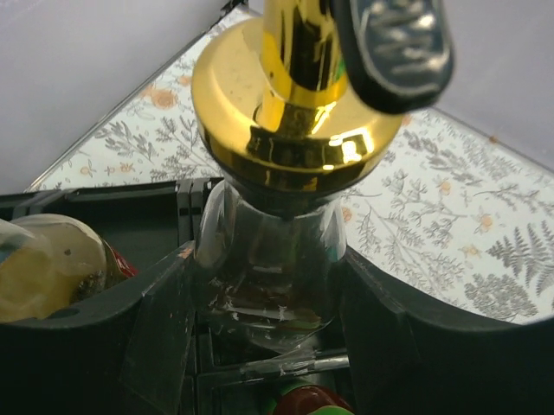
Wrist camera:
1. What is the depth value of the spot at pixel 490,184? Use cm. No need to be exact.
Looks like 40 cm.
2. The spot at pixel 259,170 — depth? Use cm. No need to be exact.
Depth: 7 cm.
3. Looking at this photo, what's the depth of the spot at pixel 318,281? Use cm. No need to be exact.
Maybe 12 cm.
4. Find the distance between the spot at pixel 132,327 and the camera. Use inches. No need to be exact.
The camera is 3 in from the spot at pixel 132,327.
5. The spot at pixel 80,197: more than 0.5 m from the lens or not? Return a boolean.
false
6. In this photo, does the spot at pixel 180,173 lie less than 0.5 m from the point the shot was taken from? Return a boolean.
true
